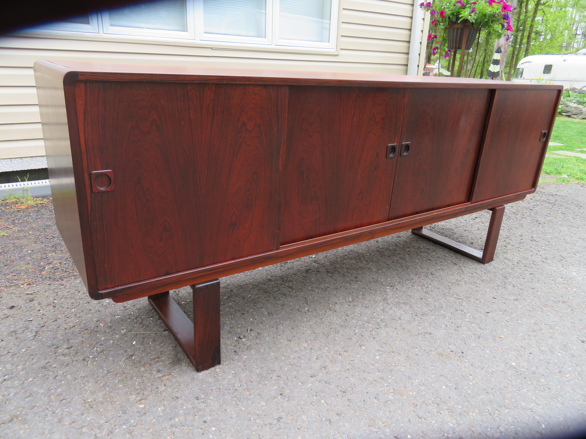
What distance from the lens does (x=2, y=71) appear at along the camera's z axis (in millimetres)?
2900

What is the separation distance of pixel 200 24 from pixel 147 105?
260cm

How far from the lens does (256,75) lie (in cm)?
134

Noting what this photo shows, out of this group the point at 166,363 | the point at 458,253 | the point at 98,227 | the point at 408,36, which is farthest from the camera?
the point at 408,36

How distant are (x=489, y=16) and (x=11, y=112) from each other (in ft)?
13.5

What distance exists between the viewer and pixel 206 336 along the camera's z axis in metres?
1.51

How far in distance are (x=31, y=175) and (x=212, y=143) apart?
2.76 metres

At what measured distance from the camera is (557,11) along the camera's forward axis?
22.2 m

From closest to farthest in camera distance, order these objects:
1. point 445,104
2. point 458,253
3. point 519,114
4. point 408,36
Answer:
point 445,104 → point 519,114 → point 458,253 → point 408,36

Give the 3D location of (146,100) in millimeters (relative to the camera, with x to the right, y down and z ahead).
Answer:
(-406, -330, 1124)

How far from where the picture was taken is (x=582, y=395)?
1498mm

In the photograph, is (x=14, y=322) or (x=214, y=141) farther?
(x=14, y=322)

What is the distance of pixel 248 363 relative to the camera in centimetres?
161

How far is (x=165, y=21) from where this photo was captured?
3.27 metres

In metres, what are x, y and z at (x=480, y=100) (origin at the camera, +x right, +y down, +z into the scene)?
(0.96, -0.61, 2.07)

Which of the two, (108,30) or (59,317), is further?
(108,30)

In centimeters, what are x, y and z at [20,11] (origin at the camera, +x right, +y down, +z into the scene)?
(-24, -18, 35)

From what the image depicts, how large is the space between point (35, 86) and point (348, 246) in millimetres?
2647

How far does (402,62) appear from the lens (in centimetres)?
467

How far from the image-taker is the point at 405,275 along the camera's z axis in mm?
2391

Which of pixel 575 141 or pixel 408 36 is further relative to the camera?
pixel 575 141

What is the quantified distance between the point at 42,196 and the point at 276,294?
237 centimetres

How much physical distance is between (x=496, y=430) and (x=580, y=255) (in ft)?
6.50
